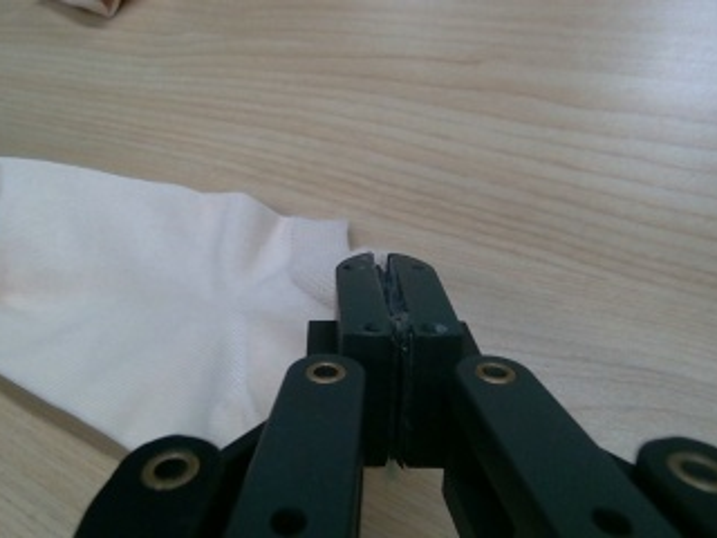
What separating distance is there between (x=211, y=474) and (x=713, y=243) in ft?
0.476

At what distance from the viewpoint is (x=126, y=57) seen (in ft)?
0.822

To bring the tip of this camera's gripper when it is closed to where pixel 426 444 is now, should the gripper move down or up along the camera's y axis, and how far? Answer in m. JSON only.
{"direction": "down", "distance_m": 0.022}

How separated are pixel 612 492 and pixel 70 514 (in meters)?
0.140

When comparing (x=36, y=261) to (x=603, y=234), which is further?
(x=36, y=261)

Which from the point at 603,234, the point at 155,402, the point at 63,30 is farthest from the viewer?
the point at 63,30

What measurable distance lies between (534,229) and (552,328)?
1.29 inches

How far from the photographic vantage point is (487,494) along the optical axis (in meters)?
0.066

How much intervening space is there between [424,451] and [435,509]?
0.047 metres

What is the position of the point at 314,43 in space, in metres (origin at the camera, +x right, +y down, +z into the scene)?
(-0.020, -0.104, 0.223)

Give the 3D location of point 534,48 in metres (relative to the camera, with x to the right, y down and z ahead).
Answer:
(0.069, -0.087, 0.193)

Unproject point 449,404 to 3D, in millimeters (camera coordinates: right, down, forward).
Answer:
(14, 21, 76)

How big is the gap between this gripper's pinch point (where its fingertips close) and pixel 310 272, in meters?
0.037

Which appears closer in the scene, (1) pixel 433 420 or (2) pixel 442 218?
(1) pixel 433 420

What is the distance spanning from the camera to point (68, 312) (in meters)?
0.162

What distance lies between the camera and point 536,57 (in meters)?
0.190

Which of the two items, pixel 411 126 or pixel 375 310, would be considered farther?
pixel 411 126

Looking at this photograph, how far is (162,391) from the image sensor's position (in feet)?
0.419

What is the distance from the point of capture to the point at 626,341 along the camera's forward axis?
0.128 metres

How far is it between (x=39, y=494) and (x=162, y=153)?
0.436 feet

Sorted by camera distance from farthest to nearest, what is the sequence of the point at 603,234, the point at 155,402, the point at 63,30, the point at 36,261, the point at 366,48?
the point at 63,30 → the point at 366,48 → the point at 36,261 → the point at 603,234 → the point at 155,402

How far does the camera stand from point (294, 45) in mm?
225

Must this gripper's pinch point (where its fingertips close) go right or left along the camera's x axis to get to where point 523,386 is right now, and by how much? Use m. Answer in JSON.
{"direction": "right", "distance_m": 0.018}

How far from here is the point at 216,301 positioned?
0.494 feet

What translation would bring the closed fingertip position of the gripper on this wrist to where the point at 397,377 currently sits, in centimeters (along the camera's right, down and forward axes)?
(0.1, 1.1, -3.2)

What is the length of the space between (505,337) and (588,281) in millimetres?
29

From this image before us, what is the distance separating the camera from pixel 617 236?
144 mm
